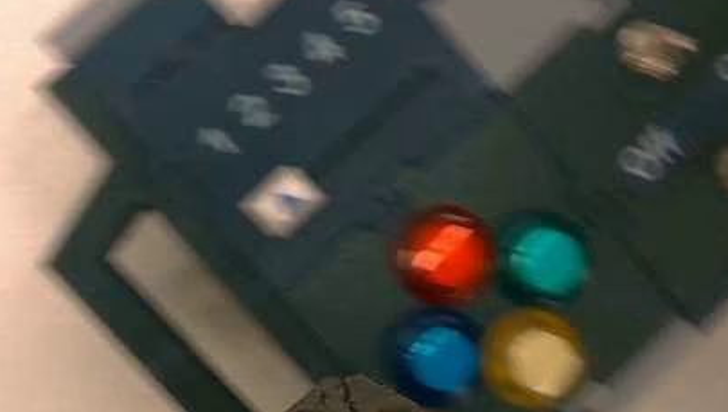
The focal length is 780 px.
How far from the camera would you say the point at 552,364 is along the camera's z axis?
0.258 meters

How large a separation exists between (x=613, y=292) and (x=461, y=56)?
0.095m

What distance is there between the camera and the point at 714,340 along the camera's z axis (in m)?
0.375

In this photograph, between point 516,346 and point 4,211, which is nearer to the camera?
point 516,346

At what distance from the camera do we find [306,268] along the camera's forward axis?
0.251 meters

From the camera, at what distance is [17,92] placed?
1.032 ft

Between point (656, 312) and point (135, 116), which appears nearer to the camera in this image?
point (135, 116)

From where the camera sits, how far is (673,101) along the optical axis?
0.278m

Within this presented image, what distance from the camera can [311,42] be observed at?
0.255 meters

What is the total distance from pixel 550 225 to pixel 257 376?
13.5 cm

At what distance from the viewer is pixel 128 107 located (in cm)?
24.2

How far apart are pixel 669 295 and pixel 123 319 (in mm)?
185

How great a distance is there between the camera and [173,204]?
0.801 feet

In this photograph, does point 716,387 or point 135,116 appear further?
point 716,387

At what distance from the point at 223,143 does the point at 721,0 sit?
176 millimetres

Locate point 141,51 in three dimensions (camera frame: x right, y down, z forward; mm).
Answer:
(-70, -48, 244)

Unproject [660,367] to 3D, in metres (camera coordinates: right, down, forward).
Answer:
(0.102, 0.056, 0.275)

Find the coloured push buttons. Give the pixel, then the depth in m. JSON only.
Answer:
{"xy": [532, 355], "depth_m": 0.257}
